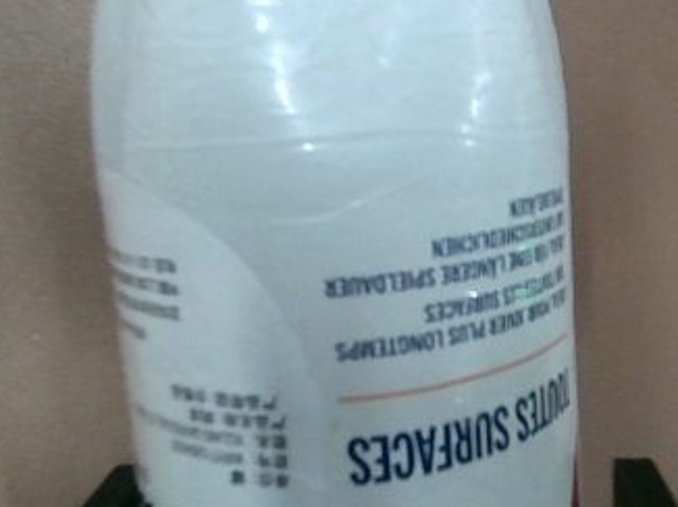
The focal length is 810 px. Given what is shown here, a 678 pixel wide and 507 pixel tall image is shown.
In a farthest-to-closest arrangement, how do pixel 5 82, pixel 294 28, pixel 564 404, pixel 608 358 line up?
1. pixel 608 358
2. pixel 5 82
3. pixel 564 404
4. pixel 294 28

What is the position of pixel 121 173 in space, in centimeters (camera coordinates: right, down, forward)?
(-2.9, -1.1, 11.2)

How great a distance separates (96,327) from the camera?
0.171 m

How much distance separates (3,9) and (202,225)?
0.278 feet

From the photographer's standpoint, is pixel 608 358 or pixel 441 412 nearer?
pixel 441 412

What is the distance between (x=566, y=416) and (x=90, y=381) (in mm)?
99

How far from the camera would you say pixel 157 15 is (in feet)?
0.345

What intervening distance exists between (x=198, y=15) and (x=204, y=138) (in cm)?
1.6

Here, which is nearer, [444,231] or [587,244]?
[444,231]

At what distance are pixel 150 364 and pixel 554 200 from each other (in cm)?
6.0

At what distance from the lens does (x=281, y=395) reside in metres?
0.104

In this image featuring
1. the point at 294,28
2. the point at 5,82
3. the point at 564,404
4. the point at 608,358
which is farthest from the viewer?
the point at 608,358

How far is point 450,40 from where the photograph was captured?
100 mm

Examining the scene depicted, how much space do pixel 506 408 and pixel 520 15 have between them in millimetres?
53

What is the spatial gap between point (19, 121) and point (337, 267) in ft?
0.302

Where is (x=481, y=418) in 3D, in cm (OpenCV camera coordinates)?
(1.9, 2.2, 10.7)

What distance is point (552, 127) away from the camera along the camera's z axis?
0.365ft

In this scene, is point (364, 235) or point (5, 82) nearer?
point (364, 235)

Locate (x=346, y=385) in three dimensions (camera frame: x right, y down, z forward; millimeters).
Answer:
(1, 16, 103)

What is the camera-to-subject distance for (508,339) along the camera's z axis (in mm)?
107

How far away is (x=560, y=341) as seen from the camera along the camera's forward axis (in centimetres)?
11.7

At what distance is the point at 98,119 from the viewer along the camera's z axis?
0.117 meters

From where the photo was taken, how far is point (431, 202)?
0.101 metres
